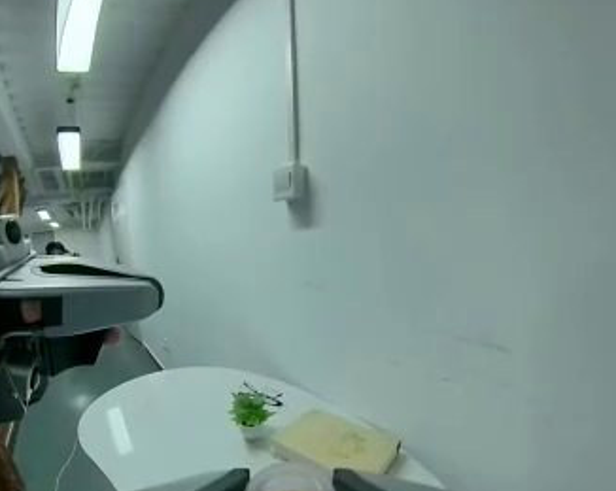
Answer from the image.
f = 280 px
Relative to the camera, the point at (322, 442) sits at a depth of 18 in.
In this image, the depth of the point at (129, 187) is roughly 102 in.
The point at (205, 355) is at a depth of 53 in.
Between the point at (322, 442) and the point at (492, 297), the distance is 16 in.
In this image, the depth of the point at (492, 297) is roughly 16 in.
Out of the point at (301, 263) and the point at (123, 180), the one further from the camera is the point at (123, 180).
